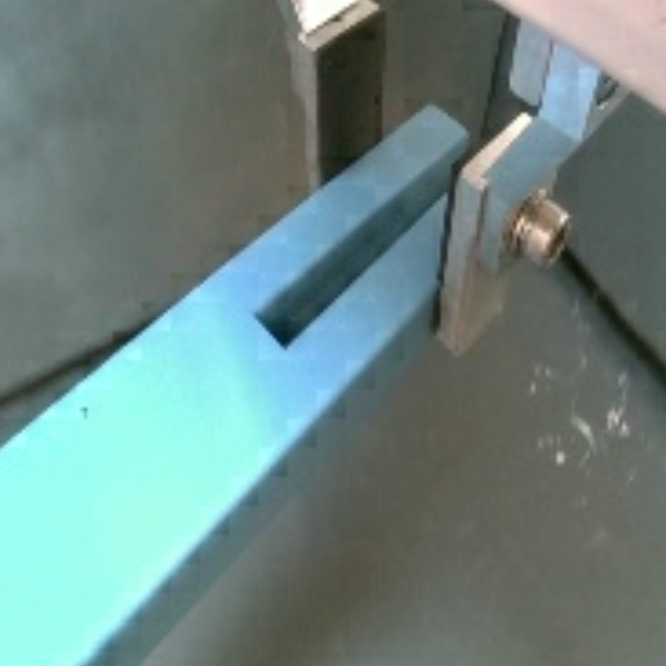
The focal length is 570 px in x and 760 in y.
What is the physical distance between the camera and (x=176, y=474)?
0.111m

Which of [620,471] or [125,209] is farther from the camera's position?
[125,209]

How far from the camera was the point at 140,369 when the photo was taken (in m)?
0.123

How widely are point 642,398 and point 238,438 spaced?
0.646ft

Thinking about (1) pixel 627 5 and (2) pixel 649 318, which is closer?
(1) pixel 627 5

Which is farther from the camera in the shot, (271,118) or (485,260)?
(271,118)

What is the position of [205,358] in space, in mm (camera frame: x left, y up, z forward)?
(27, -4, 125)

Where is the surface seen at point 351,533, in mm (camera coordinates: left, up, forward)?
(-7, -59, 220)

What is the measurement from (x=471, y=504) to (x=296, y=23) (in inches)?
5.88

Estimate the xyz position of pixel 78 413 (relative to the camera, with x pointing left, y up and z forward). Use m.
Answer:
(0.051, -0.012, 0.117)

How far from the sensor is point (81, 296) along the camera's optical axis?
0.262 metres

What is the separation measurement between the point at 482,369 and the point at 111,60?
0.193m

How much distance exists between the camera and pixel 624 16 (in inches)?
2.44

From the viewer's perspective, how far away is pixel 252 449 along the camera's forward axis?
0.116 metres

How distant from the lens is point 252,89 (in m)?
0.276

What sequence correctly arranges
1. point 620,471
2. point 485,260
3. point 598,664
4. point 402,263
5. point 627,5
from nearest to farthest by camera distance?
1. point 627,5
2. point 485,260
3. point 402,263
4. point 598,664
5. point 620,471

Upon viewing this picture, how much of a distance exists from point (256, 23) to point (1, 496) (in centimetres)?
21.4

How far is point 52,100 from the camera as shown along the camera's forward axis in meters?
0.253

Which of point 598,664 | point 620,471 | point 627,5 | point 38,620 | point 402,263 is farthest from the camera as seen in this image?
point 620,471

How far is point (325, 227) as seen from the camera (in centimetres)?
14.6

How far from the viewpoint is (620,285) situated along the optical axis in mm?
252

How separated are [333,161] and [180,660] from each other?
0.141 m
